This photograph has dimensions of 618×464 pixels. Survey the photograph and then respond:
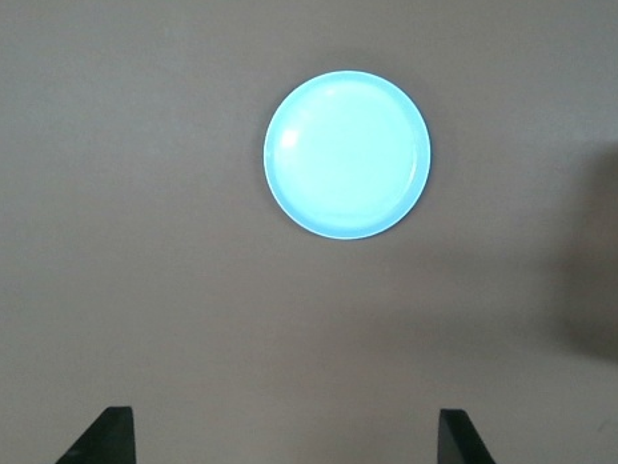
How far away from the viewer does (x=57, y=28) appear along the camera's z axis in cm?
59.2

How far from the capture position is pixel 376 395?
0.624 m

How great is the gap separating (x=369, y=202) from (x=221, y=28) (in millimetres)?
257

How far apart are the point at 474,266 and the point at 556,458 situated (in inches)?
10.46

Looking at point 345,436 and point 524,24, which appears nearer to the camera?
point 524,24

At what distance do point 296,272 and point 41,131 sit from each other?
0.338 meters

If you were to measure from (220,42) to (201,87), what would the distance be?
55 mm

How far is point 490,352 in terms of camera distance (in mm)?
614

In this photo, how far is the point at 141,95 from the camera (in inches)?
23.48

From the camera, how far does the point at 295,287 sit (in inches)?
24.16

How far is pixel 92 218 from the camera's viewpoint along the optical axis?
613mm

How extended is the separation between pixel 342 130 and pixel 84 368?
426mm

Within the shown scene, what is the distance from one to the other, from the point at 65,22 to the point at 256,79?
0.739ft

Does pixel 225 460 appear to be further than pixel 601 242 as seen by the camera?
Yes

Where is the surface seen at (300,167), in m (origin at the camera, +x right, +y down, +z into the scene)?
(-0.010, -0.074, 0.594)

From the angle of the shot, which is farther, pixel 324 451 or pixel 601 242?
pixel 324 451

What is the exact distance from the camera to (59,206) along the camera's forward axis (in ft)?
2.011

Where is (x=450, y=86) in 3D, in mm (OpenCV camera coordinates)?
(160, -165, 583)

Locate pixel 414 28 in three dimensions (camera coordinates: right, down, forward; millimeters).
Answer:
(118, -227, 578)

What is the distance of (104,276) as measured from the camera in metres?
0.620

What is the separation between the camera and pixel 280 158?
591 mm
